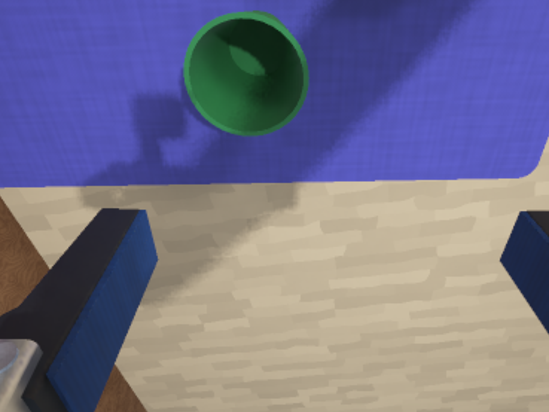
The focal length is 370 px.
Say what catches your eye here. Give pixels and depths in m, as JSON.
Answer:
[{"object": "cup", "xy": [246, 73], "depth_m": 0.282}]

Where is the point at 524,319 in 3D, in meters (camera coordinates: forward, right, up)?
(0.451, 0.308, -0.138)

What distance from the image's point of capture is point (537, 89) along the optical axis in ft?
0.933

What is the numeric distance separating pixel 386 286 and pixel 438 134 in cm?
19.2

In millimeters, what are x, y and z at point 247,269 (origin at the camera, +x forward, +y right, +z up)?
(418, -28, -70)

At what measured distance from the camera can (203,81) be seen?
0.225 m

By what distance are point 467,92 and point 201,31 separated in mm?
219

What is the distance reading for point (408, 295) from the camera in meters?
0.433

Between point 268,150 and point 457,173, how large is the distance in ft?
0.576

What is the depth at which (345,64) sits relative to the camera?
0.920 ft

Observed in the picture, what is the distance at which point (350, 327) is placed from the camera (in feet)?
1.545

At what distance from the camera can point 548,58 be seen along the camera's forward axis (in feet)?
0.885

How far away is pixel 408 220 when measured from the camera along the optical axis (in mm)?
369

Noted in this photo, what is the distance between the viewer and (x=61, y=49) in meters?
0.285
